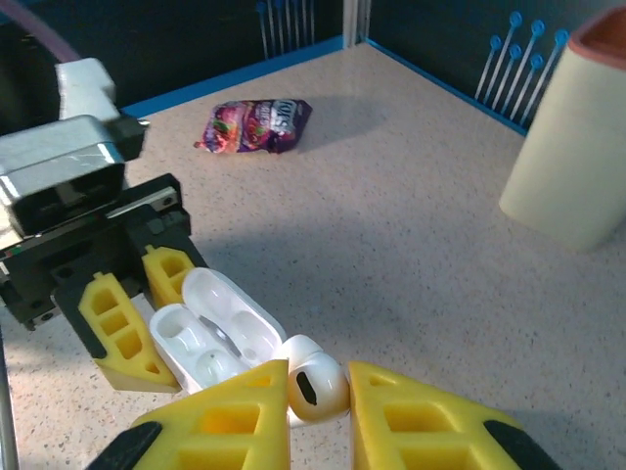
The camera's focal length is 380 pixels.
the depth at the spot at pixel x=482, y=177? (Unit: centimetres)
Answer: Close to 52 centimetres.
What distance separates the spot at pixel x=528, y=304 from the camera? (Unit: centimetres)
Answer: It's 39 centimetres away.
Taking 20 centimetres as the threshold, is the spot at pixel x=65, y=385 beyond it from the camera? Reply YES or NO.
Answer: YES
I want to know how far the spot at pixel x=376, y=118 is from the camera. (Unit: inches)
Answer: 24 inches.
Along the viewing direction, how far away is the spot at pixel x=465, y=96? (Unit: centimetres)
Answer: 66 centimetres, roughly.
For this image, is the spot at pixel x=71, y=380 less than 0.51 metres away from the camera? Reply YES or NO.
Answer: YES
